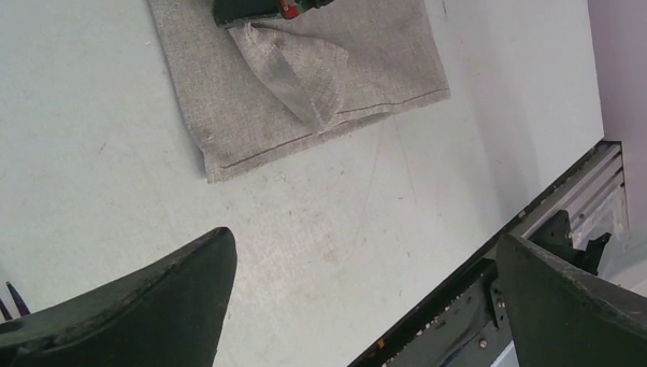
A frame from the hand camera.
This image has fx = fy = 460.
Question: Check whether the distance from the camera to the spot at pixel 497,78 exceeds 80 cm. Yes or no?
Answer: no

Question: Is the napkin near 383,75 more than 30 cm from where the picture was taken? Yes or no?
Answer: yes

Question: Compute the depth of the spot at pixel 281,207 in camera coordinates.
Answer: roughly 37.2 cm

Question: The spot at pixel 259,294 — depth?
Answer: roughly 36.7 cm

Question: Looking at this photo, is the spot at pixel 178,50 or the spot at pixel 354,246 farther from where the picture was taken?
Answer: the spot at pixel 354,246

